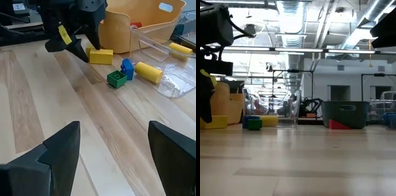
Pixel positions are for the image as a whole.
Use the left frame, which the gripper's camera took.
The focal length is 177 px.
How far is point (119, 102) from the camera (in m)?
0.37
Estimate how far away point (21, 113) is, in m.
0.34
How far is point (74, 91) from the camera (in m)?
0.39
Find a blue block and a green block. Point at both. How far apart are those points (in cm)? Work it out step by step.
Blue block: pixel (127, 68), depth ≈ 40.6 cm
Green block: pixel (116, 79), depth ≈ 39.8 cm
Difference across the image ≈ 3.5 cm
Depth difference = 40.6 - 39.8 = 0.8 cm
Total distance = √(difference across the image² + depth difference²) = √(3.5² + 0.8²) = 3.6 cm
